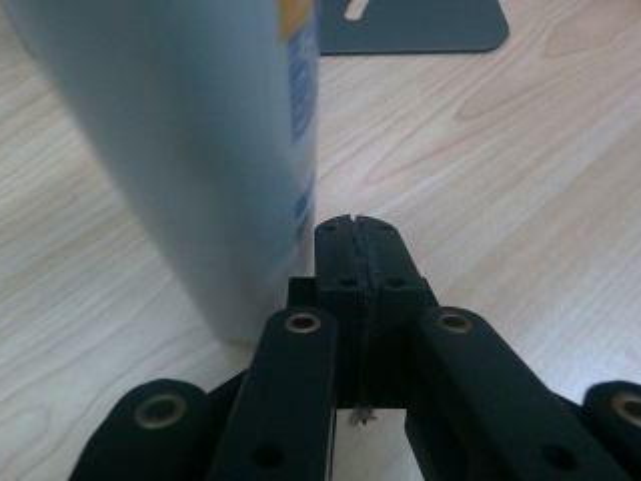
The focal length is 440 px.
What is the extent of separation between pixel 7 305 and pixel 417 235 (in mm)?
133

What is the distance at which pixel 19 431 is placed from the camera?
116mm

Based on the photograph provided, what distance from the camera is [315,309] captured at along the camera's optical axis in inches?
3.00

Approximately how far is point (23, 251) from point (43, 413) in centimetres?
5.5

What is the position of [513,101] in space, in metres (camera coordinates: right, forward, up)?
(0.080, 0.180, 0.057)

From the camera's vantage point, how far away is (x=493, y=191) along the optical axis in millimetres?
157

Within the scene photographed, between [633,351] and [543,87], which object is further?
[543,87]

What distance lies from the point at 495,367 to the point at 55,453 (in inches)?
4.53

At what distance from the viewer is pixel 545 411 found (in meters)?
0.05

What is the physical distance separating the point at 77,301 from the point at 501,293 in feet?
0.44

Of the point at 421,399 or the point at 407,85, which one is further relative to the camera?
the point at 407,85

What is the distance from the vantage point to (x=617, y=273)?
0.470 ft

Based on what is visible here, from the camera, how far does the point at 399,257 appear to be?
8.9cm

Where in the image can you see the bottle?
[191,151]

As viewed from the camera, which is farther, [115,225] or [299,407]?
[115,225]

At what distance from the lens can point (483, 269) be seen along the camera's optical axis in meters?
0.14

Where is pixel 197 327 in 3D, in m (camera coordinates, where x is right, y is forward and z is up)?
(-0.037, 0.131, -0.026)

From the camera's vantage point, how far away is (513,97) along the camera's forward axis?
18.1 centimetres
